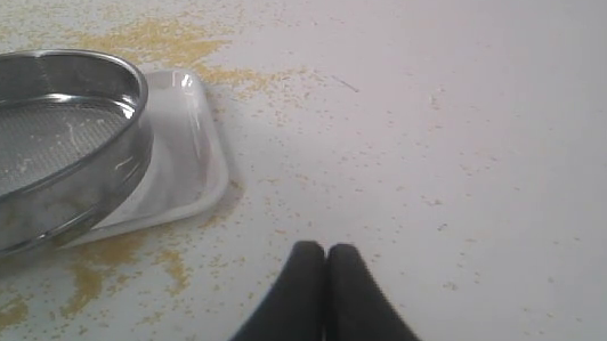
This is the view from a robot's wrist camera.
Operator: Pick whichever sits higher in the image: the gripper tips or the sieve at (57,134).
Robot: The sieve at (57,134) is higher in the image.
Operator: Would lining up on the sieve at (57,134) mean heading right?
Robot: no
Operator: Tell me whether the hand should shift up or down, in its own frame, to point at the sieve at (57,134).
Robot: In the gripper's own frame, the vertical direction toward the sieve at (57,134) is down.
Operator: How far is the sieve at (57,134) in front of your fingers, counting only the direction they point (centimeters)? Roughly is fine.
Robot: Estimated 31 centimetres.
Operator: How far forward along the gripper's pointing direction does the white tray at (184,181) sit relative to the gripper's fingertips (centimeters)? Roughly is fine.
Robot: Approximately 26 centimetres.
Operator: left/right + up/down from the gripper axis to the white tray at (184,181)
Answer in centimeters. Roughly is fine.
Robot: To center the white tray at (184,181) on the tool axis, the gripper moves 10 centimetres left and 10 centimetres down.
